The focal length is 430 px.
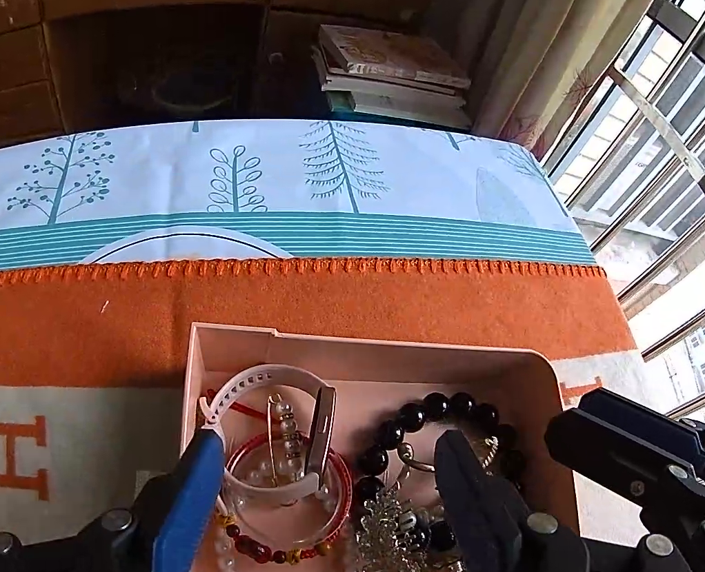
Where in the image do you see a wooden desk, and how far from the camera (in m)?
(161, 3), 0.667 m

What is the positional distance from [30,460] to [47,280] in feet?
0.348

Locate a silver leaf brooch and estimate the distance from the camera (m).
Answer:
(391, 546), 0.159 m

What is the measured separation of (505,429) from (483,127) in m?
0.585

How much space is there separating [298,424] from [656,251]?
194.6cm

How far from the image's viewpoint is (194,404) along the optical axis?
0.161m

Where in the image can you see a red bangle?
(341, 505)

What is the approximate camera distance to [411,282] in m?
0.264

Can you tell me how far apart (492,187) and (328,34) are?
51.6 centimetres

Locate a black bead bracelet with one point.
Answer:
(436, 406)

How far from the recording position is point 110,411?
0.177 meters

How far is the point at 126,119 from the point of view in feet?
3.272

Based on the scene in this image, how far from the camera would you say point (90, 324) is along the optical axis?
19.8 centimetres

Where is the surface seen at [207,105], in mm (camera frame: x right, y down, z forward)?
(-377, -495, 1019)

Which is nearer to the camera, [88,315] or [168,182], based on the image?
[88,315]

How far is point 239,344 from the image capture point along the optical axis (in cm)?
17.4

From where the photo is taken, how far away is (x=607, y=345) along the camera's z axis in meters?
0.282

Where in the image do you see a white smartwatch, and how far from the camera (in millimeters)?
[324, 429], 171 millimeters

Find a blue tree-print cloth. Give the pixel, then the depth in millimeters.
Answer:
[216, 195], 269 millimeters

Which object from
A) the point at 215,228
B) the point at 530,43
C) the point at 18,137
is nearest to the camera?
the point at 215,228

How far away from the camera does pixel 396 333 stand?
0.241 m

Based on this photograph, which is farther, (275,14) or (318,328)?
(275,14)

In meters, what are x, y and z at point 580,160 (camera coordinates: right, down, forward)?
(0.524, -0.298, 0.848)
